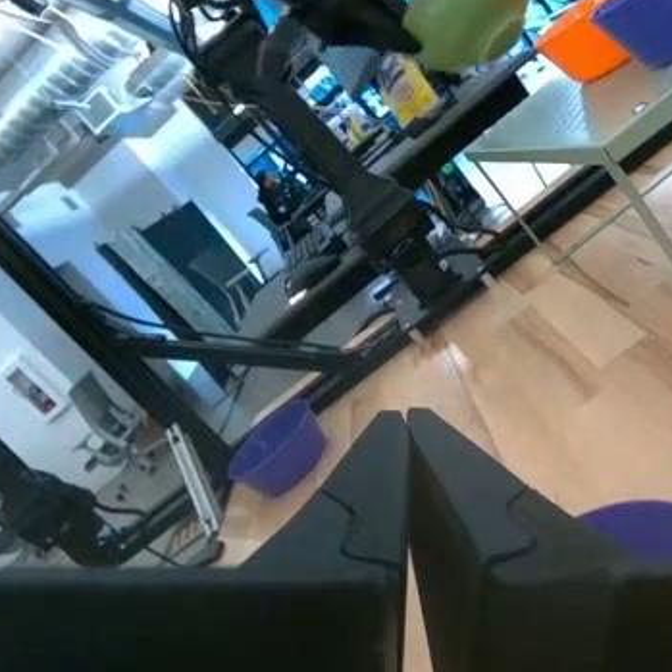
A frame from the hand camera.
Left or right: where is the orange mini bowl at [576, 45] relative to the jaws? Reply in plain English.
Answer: I'd say right.
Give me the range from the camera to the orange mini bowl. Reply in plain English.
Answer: 0.457 meters.
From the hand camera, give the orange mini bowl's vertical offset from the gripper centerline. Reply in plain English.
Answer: Target offset 0.092 meters up.
